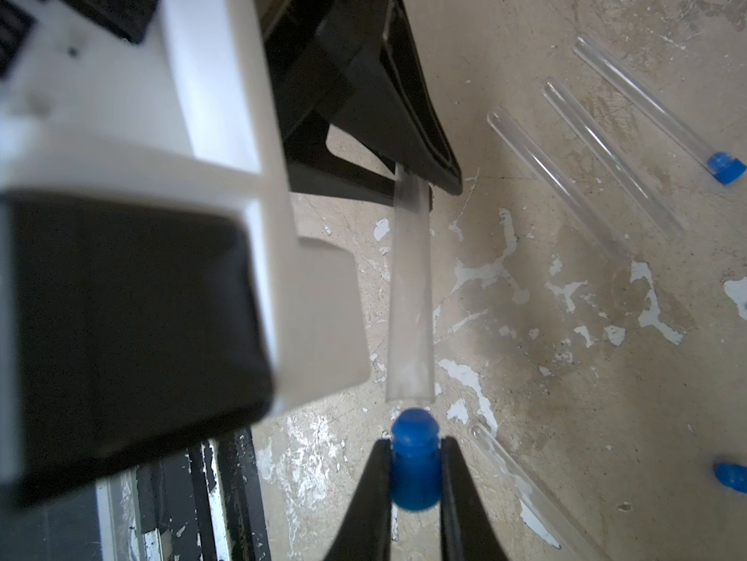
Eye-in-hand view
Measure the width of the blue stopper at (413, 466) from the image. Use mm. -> About 13 mm across.
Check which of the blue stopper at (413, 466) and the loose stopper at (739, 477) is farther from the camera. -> The loose stopper is further.
